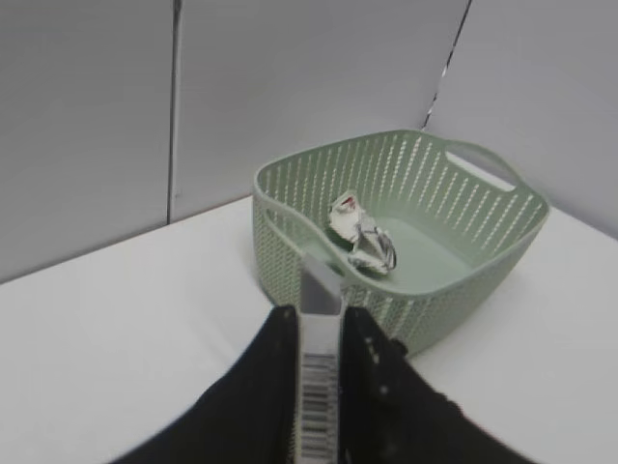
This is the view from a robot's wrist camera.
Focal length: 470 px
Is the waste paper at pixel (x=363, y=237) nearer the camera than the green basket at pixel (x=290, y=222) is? no
